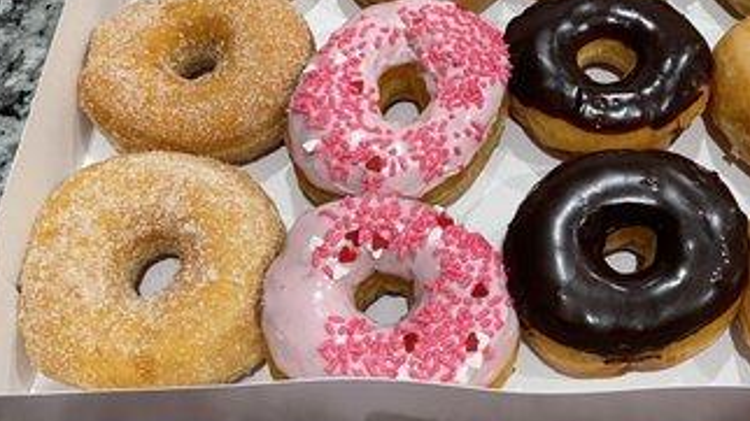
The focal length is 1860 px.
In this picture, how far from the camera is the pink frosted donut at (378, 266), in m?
Roughly 0.675 meters.

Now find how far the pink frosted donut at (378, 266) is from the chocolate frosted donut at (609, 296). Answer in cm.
Around 8.6 centimeters.

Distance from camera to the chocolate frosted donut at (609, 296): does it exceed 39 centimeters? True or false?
true

